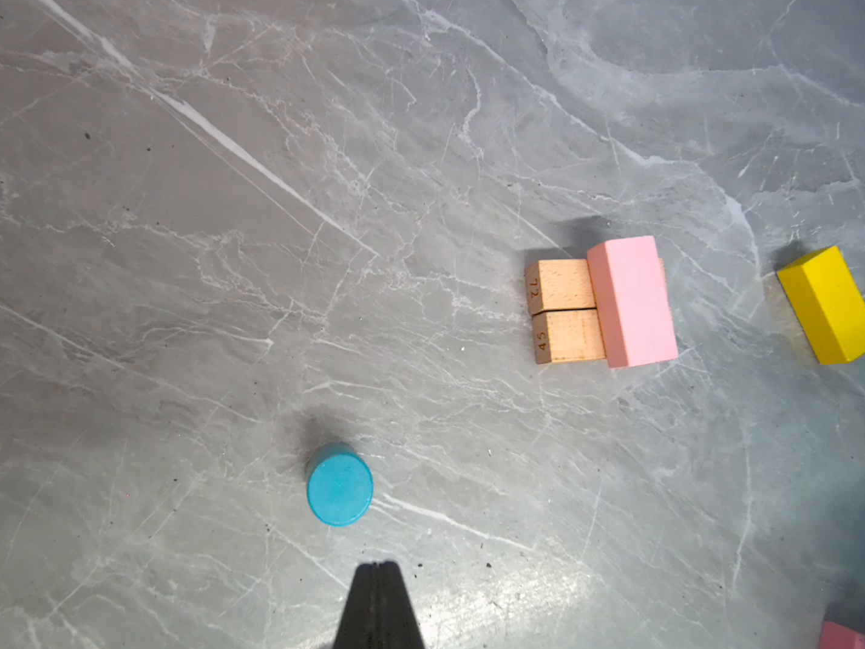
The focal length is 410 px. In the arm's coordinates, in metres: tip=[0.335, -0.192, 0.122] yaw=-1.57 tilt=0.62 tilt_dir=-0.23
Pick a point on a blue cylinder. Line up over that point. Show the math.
Blue cylinder: pixel (340, 485)
Spot straight below the gripper: (343, 510)
Error right in the picture ≈ -0.002 m
Error up in the picture ≈ 0.010 m
Picture right, in the arm's axes = (cos(yaw), sin(yaw)) = (cos(-1.57), sin(-1.57)) = (0.001, -1.000)
Picture up, in the arm's axes = (-sin(yaw), cos(yaw)) = (1.000, 0.001)
Move = error right × picture right + error up × picture up = -0.002 × (0.001, -1.000) + 0.010 × (1.000, 0.001) = (0.010, 0.002) m
New position = tip + move = (0.335, -0.192) + (0.010, 0.002) = (0.345, -0.190) m
Distance to move = √(0.010² + 0.002²) = 0.010 m
Lined up to begin with (within 0.02 m)? 0.010 < 0.02, so yes
